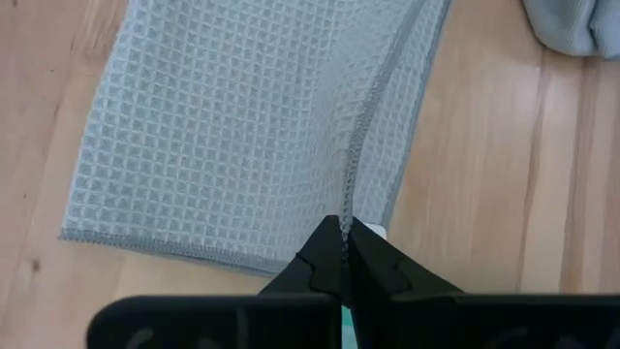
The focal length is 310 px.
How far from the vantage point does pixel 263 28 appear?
19.1 centimetres

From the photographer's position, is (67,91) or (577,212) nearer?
(67,91)

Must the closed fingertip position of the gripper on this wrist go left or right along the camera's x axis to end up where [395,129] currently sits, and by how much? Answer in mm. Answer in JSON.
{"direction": "right", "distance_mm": 46}

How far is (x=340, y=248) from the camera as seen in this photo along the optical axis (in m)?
0.080

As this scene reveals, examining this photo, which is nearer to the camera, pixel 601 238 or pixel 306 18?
pixel 306 18

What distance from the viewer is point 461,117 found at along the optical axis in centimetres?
24.1

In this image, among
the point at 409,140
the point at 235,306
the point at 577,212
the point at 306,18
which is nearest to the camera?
the point at 235,306

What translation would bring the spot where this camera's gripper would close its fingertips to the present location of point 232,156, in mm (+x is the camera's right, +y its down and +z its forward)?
(-57, -31, 75)

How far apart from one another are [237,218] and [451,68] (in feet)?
0.636

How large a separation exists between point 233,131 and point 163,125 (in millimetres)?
38

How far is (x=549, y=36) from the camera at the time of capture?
0.256 meters

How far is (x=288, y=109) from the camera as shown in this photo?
0.633ft

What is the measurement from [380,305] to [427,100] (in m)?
0.201

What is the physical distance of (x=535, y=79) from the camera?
264mm

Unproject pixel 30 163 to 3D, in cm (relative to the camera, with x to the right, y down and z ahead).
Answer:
(-14.8, -0.7, 16.3)

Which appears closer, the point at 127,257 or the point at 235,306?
the point at 235,306

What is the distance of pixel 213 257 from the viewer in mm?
179

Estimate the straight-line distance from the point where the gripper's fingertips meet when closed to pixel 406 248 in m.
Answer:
0.131

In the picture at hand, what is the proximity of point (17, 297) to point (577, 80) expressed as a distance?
17.00 inches

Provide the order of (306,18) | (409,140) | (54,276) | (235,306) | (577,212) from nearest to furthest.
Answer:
(235,306) → (54,276) → (306,18) → (409,140) → (577,212)

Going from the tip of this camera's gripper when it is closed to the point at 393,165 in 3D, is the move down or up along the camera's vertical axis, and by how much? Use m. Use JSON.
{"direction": "up", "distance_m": 0.027}

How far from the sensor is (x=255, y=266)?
18.5 centimetres

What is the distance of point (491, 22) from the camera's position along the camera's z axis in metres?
0.253

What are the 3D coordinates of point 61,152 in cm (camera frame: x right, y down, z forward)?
(-13.5, -1.3, 16.7)

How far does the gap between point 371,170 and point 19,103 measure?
7.85 inches

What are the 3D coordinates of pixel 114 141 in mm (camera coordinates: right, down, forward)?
(-105, -19, 165)

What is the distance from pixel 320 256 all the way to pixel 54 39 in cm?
19.3
